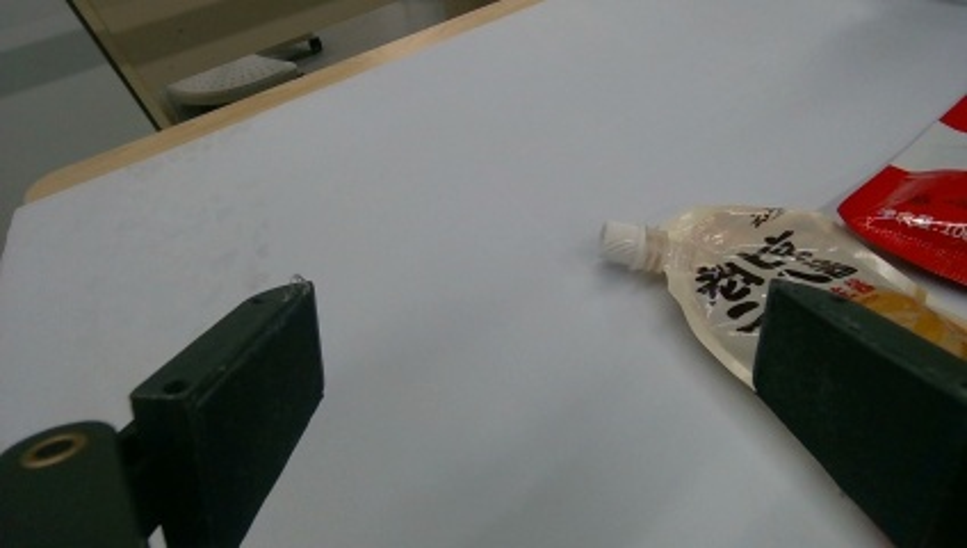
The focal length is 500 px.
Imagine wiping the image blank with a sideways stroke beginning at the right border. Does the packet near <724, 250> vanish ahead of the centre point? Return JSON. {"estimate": "yes"}
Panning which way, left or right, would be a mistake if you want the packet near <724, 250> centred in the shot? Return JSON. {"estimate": "left"}
